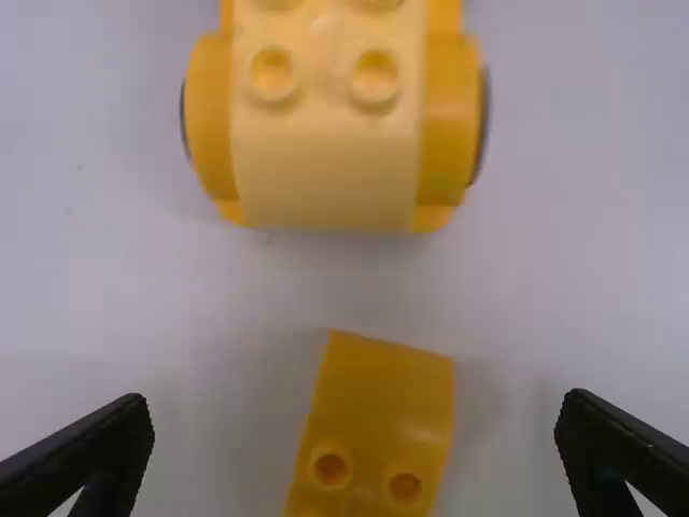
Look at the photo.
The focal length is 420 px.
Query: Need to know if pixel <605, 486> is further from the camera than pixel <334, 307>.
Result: No.
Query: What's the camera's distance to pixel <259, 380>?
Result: 11.3 cm.
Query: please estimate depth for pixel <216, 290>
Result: 11.2 cm.
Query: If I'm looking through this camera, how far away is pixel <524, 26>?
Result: 10.7 cm.
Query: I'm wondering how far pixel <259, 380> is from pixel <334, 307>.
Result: 2.8 cm.
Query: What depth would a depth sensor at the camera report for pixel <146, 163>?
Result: 11.2 cm.
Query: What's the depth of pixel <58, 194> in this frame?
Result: 11.3 cm.
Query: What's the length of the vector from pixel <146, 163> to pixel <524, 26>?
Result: 10.5 cm.
